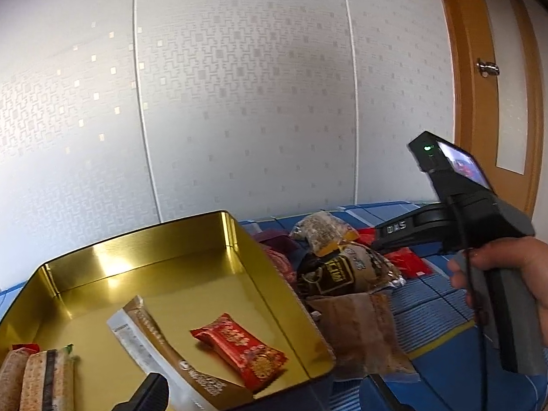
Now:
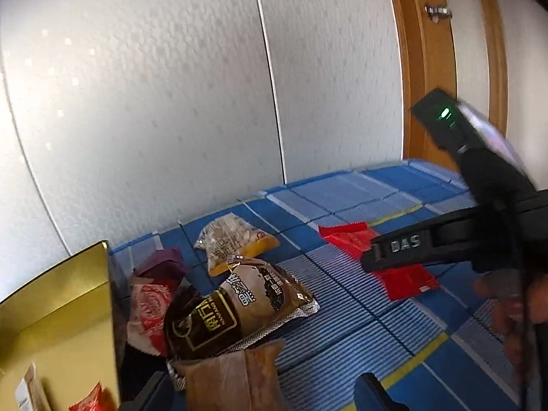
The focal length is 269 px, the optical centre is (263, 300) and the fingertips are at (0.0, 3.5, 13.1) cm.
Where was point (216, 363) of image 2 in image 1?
[348, 298]
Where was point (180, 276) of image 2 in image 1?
[293, 250]
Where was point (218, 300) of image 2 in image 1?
[341, 262]
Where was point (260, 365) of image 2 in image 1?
[380, 302]
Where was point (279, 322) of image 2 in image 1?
[379, 286]
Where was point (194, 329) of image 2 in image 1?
[323, 279]
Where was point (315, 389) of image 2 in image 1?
[408, 330]
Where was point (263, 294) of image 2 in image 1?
[369, 265]
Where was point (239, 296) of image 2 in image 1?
[355, 263]
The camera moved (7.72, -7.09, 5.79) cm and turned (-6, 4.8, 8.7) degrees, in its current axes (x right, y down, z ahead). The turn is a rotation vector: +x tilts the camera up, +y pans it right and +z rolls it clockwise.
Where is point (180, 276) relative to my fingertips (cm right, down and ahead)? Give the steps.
Match in image 1: (293, 250)
Lens distortion: small
Corrected for the turn = (293, 250) rotated by (6, -4.8, -8.7) degrees = (261, 218)
Disparity in x = 261 − 180 = 81 px
Pixels from centre = 261 − 263 = -2 px
Depth = (focal length × move right − pixels from centre × move ahead) ÷ disparity = (269 × 7.72 − (-2) × 5.79) ÷ 81 = (2076.68 − (-11.58)) ÷ 81 = 2088.26 ÷ 81 = 25.8 cm
Right of the camera ≈ -8.3 cm
Down from the camera ≈ -2.3 cm
From the fingertips = (right, down, depth) − fingertips = (-8.3, -2.3, 25.8) − (0.0, 3.5, 13.1) = (-8.3, -5.8, 12.7) cm
Between the fingers? no
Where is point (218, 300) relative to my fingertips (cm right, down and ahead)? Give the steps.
Match in image 1: (341, 262)
Lens distortion: small
Corrected for the turn = (341, 262) rotated by (6, -4.8, -8.7) degrees = (310, 224)
Disparity in x = 310 − 218 = 92 px
Pixels from centre = 310 − 263 = 47 px
Depth = (focal length × move right − pixels from centre × move ahead) ÷ disparity = (269 × 7.72 − 47 × 5.79) ÷ 92 = (2076.68 − 272.13) ÷ 92 = 1804.55 ÷ 92 = 19.6 cm
Right of the camera = (x − centre x) × depth ÷ focal length = (218 − 263) × 19.6 ÷ 269 = -3.3 cm
Down from the camera = (y − centre y) × depth ÷ focal length = (300 − 300) × 19.6 ÷ 269 = 0.0 cm
From the fingertips = (right, down, depth) − fingertips = (-3.3, 0.0, 19.6) − (0.0, 3.5, 13.1) = (-3.3, -3.5, 6.5) cm
Between the fingers? no
